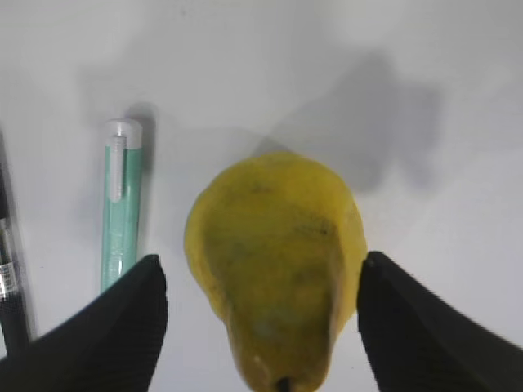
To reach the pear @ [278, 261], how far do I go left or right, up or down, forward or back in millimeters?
The pear @ [278, 261] is 5 mm right, 7 mm up and 8 mm back.
